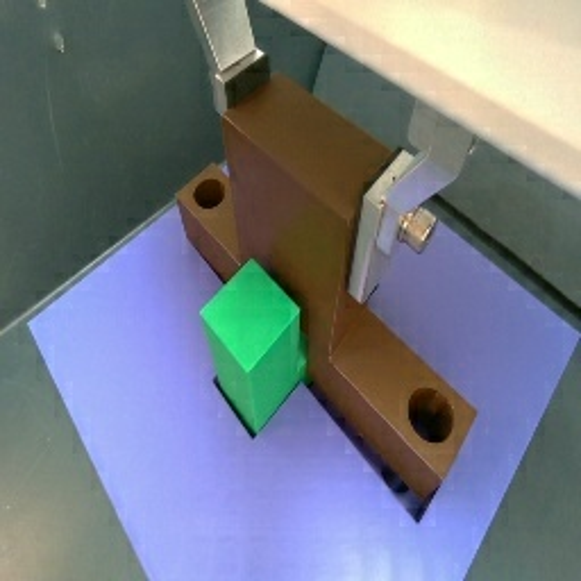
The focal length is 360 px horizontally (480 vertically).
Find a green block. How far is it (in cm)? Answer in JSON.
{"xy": [250, 325], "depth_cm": 14.4}
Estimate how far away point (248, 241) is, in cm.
17.0
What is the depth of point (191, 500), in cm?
16.5
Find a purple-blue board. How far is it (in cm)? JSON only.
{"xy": [125, 352], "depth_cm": 19.8}
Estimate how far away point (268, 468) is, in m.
0.172
